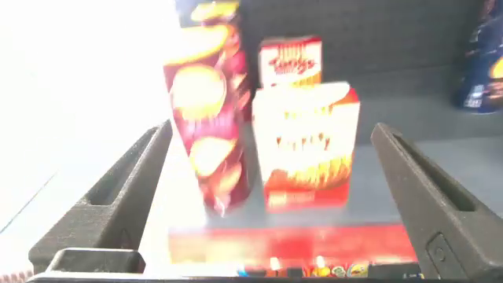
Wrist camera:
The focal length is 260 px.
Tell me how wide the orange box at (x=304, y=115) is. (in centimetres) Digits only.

9.6

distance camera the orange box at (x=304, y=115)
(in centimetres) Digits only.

23.7

